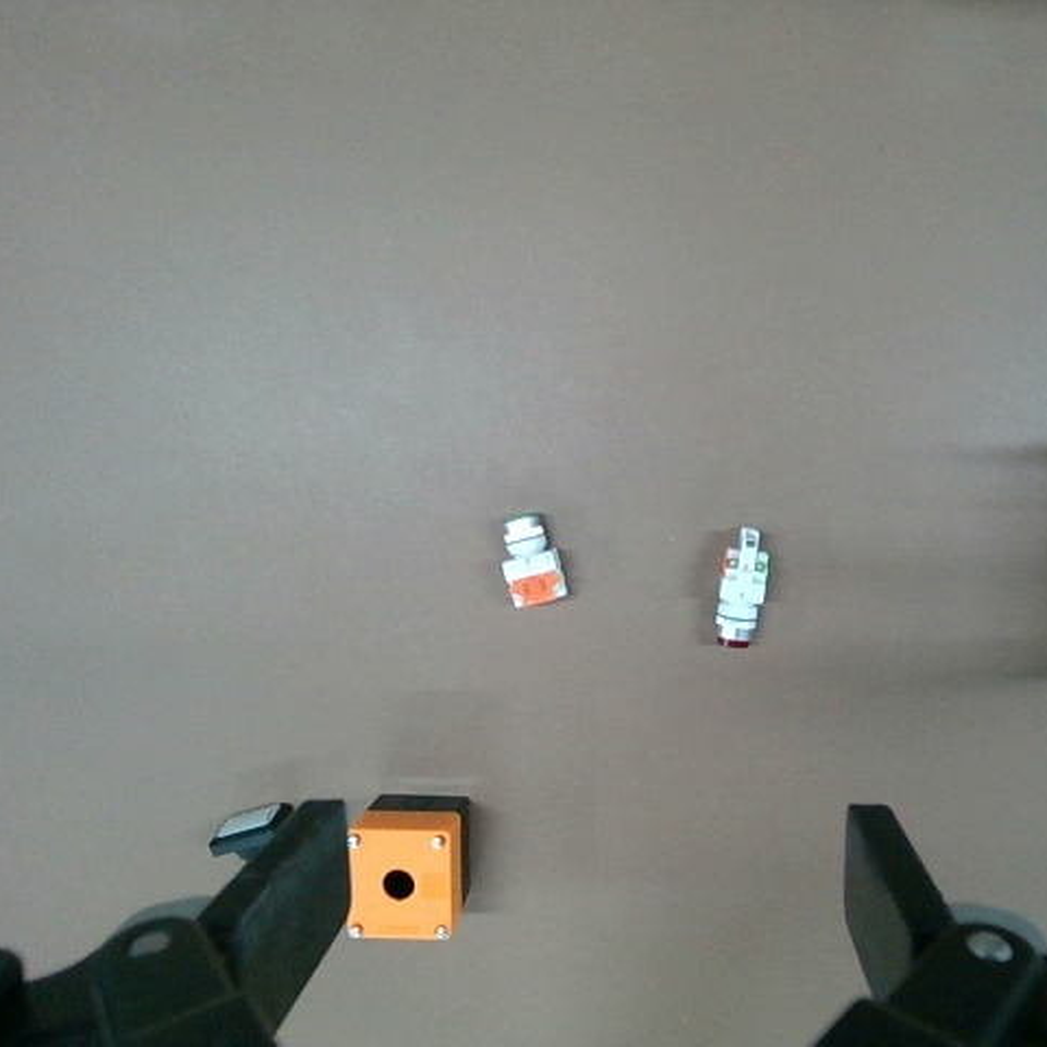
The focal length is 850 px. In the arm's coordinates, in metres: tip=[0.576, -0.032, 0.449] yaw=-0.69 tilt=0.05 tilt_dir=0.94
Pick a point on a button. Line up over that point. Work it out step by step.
Button: pixel (747, 592)
Spot straight below the gripper: (639, 597)
Gap right in the image ≈ 0.074 m
Gap up in the image ≈ 0.006 m
Image right, in the arm's axes = (cos(yaw), sin(yaw)) = (cos(-0.69), sin(-0.69)) = (0.771, -0.637)
Image up, in the arm's axes = (-sin(yaw), cos(yaw)) = (0.637, 0.771)
Move = gap right × image right + gap up × image up = 0.074 × (0.771, -0.637) + 0.006 × (0.637, 0.771) = (0.061, -0.043) m
Target = tip + move = (0.576, -0.032) + (0.061, -0.043) = (0.637, -0.075) m
Distance to move = √(0.061² + (-0.043)²) = 0.075 m
Lined up before moving (within 0.02 m)? 0.075 ≥ 0.02, so no
